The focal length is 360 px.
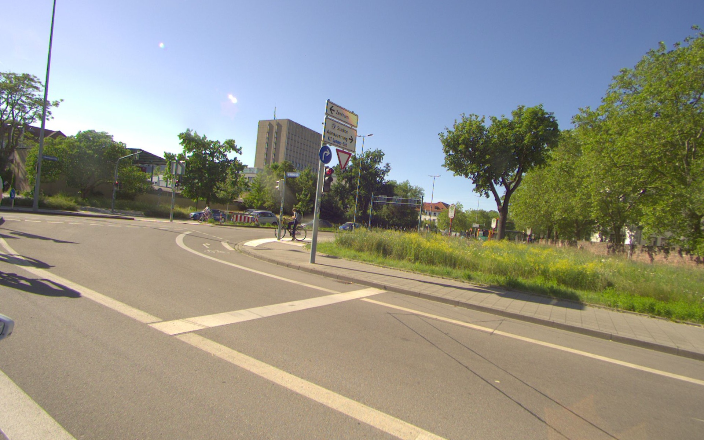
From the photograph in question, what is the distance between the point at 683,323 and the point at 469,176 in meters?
17.9

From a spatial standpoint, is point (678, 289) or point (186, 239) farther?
point (186, 239)

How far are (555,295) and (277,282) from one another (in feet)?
25.5

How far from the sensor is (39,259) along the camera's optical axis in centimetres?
778

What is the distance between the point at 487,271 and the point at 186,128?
49.3 m

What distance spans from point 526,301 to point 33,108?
222 ft

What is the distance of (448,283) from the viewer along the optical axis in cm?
1110

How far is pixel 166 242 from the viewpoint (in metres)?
14.0

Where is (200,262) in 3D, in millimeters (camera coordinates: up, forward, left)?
(-900, 10374, 4397)

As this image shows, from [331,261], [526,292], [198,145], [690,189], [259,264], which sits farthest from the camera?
[198,145]

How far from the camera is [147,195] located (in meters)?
56.4

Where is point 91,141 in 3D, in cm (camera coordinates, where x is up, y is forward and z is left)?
(929, 3953, 2859)

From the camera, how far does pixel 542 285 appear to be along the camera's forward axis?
36.4 ft

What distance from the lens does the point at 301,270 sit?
1127 cm

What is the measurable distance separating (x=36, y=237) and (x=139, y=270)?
5819 mm

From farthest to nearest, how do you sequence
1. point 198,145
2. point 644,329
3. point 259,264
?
point 198,145
point 259,264
point 644,329

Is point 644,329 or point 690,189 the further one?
point 690,189

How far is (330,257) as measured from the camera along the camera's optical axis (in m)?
14.3

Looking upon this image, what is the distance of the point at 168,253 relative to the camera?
1134 centimetres

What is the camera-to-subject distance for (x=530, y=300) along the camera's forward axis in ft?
31.9

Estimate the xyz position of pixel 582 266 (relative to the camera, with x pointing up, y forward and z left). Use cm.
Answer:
(-117, 1195, -757)

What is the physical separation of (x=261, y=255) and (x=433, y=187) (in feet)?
212
